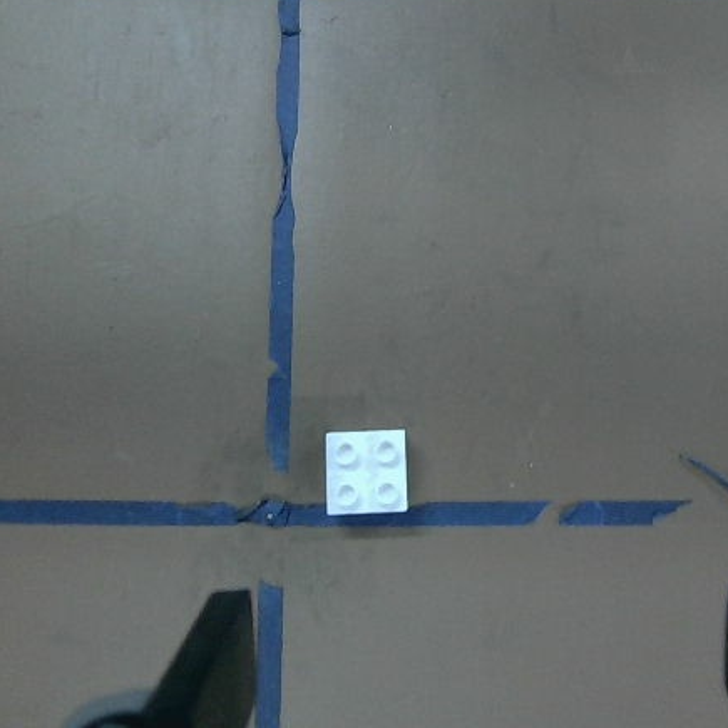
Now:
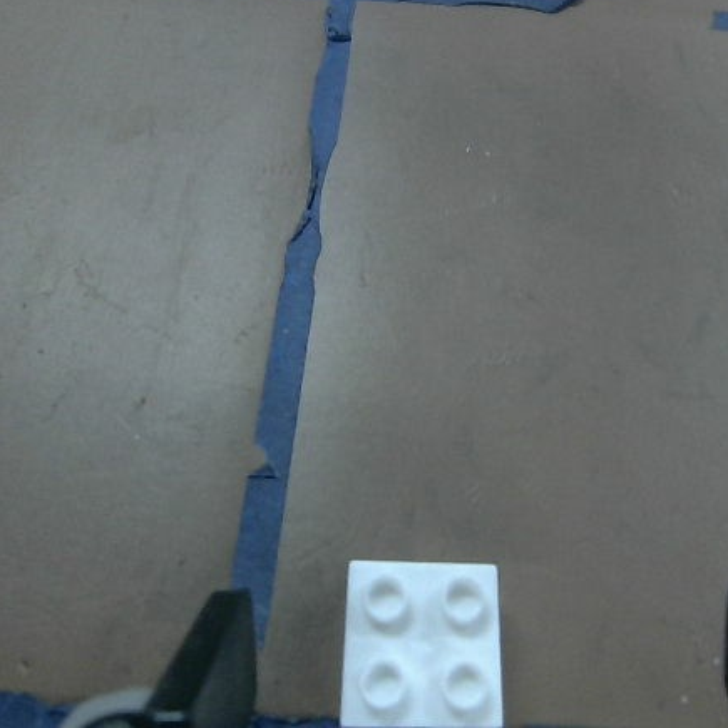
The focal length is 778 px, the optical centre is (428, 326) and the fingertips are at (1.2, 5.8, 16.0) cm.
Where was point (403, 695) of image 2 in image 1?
[356, 498]
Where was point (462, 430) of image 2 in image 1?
[391, 342]
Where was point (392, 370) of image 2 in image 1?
[346, 306]
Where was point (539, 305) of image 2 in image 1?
[440, 251]
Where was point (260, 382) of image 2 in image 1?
[267, 320]
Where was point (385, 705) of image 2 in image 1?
[348, 504]
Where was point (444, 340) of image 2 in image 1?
[378, 282]
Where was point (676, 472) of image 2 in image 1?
[520, 358]
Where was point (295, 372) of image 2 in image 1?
[287, 312]
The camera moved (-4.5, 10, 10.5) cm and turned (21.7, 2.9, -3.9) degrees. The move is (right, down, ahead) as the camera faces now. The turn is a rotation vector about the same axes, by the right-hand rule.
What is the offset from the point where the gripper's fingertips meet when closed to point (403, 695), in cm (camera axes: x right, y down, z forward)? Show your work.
Match in image 1: (356, 498)
Lens distortion: small
Corrected for the turn = (356, 498) rotated by (-21.7, -2.9, 3.9) degrees = (274, 848)
Disparity in y = 848 - 695 = 153 px
Pixels from centre = 848 - 326 = 522 px
Depth = (focal length × move down - pixels from centre × move ahead) / disparity = (778 × 10 - 522 × 10.5) / 153 = (7780 - 5481) / 153 = 2299 / 153 = 15.0 cm
Right of the camera = (x - centre x) × depth / focal length = (403 - 428) × 15.0 / 778 = -0.5 cm
Down from the camera = (y - centre y) × depth / focal length = (695 - 326) × 15.0 / 778 = 7.1 cm
From the fingertips = (right, down, depth) - fingertips = (-0.5, 7.1, 15.0) - (1.2, 5.8, 16.0) = (-1.7, 1.3, -1.0) cm
Between the fingers? maybe
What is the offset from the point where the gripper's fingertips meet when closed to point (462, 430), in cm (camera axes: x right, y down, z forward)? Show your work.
Match in image 1: (391, 342)
Lens distortion: small
Corrected for the turn = (391, 342) rotated by (-21.7, -2.9, 3.9) degrees = (334, 650)
Disparity in y = 650 - 430 = 220 px
Pixels from centre = 650 - 326 = 324 px
Depth = (focal length × move down - pixels from centre × move ahead) / disparity = (778 × 10 - 324 × 10.5) / 220 = (7780 - 3402) / 220 = 4378 / 220 = 19.9 cm
Right of the camera = (x - centre x) × depth / focal length = (462 - 428) × 19.9 / 778 = 0.9 cm
Down from the camera = (y - centre y) × depth / focal length = (430 - 326) × 19.9 / 778 = 2.7 cm
From the fingertips = (right, down, depth) - fingertips = (0.9, 2.7, 19.9) - (1.2, 5.8, 16.0) = (-0.3, -3.1, 3.9) cm
Between the fingers? no
